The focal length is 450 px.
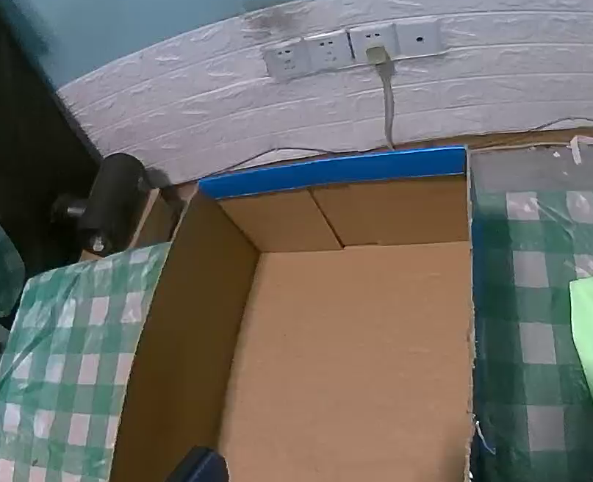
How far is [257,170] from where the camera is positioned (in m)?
0.346

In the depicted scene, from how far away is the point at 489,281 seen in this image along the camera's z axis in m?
0.339

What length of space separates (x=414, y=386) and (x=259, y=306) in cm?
16.3

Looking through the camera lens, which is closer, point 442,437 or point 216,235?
point 442,437

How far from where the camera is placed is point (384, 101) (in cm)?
89.8

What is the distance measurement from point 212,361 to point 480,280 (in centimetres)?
23.0

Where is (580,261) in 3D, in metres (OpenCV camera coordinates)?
(0.241, 0.011, 0.333)

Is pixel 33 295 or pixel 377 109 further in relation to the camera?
pixel 377 109

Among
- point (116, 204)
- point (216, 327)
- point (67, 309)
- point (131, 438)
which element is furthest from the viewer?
point (116, 204)

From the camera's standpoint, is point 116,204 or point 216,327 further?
point 116,204

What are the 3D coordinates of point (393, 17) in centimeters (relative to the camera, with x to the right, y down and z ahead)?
(15.1, -41.6, 74.4)

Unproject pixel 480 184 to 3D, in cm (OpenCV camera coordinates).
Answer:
(37.8, -12.7, 88.3)

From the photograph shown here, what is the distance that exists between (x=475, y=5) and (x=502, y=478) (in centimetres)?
76.2

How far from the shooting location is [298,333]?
1.254ft

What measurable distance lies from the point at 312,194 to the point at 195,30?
626mm

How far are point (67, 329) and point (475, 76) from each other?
0.822 m

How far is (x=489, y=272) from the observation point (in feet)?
1.126

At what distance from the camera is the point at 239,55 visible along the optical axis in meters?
0.846

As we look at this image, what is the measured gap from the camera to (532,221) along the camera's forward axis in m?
0.362

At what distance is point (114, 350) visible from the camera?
0.462 metres

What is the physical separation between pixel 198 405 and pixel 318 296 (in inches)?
5.51

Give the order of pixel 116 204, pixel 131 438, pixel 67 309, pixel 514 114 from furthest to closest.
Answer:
pixel 116 204, pixel 514 114, pixel 67 309, pixel 131 438

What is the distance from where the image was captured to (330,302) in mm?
387
